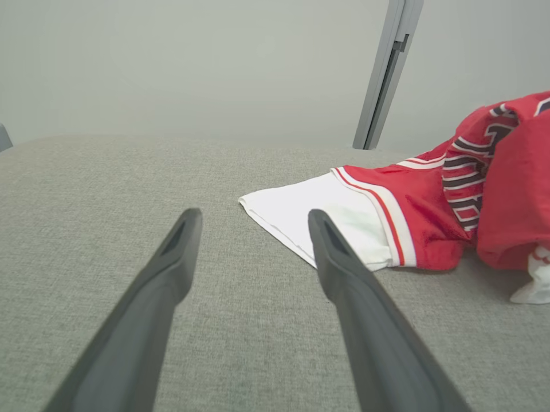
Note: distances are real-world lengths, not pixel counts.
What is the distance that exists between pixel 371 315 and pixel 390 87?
68.5 cm

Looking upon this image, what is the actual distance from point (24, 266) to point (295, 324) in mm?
197

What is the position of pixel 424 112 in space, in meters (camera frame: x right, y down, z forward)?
(0.356, -0.223, 0.664)

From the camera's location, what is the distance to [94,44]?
0.581 meters

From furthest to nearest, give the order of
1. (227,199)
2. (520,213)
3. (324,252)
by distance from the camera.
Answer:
1. (227,199)
2. (520,213)
3. (324,252)

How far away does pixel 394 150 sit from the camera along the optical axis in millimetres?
724

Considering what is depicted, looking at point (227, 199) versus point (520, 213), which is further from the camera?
point (227, 199)

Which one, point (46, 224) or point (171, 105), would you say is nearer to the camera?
point (46, 224)

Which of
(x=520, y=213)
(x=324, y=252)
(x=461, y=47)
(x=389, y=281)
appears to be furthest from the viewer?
(x=461, y=47)

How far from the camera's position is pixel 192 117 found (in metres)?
0.674

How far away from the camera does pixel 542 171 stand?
0.161m

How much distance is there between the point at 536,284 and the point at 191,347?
22.3 centimetres

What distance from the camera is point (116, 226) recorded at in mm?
232

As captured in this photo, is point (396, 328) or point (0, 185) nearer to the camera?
point (396, 328)

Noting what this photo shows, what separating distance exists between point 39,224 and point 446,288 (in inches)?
12.95

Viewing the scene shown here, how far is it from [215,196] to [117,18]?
1.798 ft

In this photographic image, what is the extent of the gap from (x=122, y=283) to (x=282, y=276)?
110 mm

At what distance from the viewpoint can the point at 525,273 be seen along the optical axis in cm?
22.2

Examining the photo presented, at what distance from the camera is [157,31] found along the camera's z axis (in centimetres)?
56.6

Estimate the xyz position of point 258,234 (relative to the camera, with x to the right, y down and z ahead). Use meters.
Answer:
(-0.014, 0.024, 0.234)

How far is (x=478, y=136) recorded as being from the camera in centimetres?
19.2

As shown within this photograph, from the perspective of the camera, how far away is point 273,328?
0.569 feet

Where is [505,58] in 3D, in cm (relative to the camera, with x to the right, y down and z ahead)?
(49.8, -31.9, 58.8)
